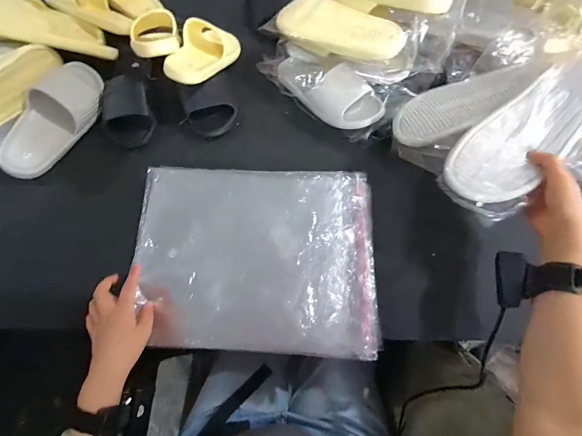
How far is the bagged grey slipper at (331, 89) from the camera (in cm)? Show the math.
Opposite edges: (287, 57), (363, 128)
Physical span across the line of sight ~ 20.8 cm
Span in pixels = sqrt((363 - 287)**2 + (128 - 57)**2) = 104 px
Focal length ~ 310 px
Depth = focal length * physical span / span in pixels = 310 * 20.8 / 104 = 62.0 cm
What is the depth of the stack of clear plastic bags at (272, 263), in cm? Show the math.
Opposite edges: (133, 263), (374, 263)
Physical span across the line of sight ~ 39.7 cm
Span in pixels = 374 - 133 = 241 px
Depth = focal length * physical span / span in pixels = 310 * 39.7 / 241 = 51.1 cm
